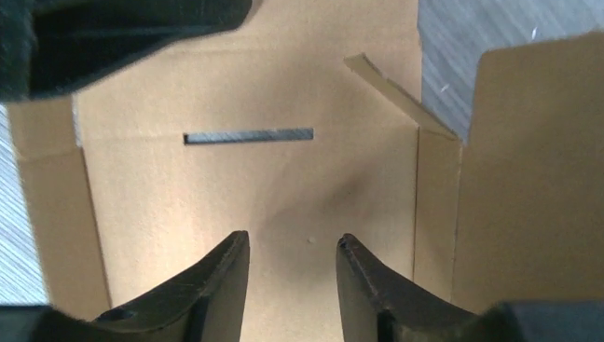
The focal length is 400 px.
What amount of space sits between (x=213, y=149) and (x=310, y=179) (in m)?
0.039

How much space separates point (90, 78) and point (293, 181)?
84 millimetres

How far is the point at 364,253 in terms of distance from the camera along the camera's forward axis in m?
0.119

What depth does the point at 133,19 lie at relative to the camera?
0.103 metres

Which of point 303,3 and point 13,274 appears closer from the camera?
point 303,3

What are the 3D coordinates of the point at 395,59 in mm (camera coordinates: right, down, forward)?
(34, -41, 149)

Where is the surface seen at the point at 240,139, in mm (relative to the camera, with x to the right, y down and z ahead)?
(-23, -12, 155)

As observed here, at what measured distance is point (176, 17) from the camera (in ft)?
0.368

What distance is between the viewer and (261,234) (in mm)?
163

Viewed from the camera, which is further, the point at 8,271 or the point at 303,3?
the point at 8,271

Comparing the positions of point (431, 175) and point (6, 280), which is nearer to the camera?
point (431, 175)

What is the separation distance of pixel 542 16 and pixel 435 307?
0.122m

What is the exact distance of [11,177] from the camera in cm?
16.2

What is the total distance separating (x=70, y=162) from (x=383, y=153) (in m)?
0.122

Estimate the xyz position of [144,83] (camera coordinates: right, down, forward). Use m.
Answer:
(-0.059, -0.033, 0.151)

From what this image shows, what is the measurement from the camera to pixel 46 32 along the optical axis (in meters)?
0.086

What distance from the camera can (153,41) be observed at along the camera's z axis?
109mm

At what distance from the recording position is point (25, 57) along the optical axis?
0.071m

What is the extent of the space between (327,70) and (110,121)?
0.085 meters

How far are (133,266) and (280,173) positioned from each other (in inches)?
2.96

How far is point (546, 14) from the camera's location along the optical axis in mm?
146
